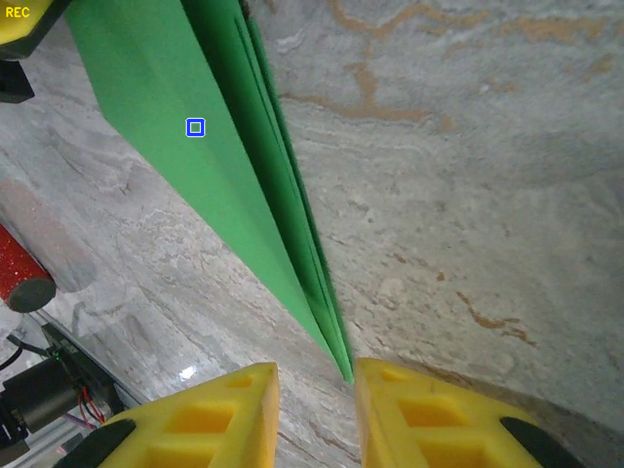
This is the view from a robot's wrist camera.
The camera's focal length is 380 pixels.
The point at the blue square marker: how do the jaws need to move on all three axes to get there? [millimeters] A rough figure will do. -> Estimate: 36 mm left, 53 mm up and 46 mm forward.
